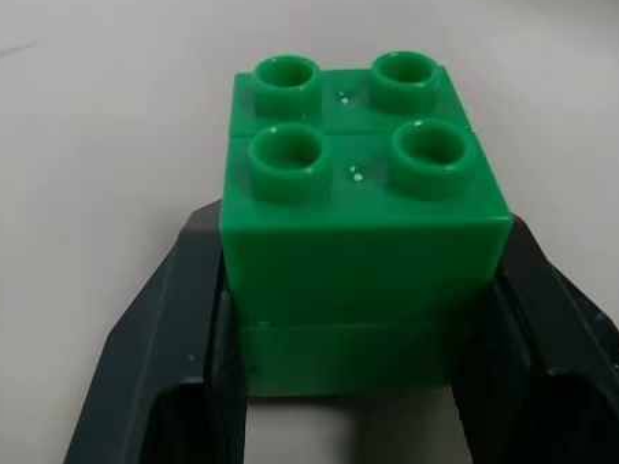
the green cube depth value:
6.3 cm
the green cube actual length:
5.1 cm
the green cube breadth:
3.4 cm
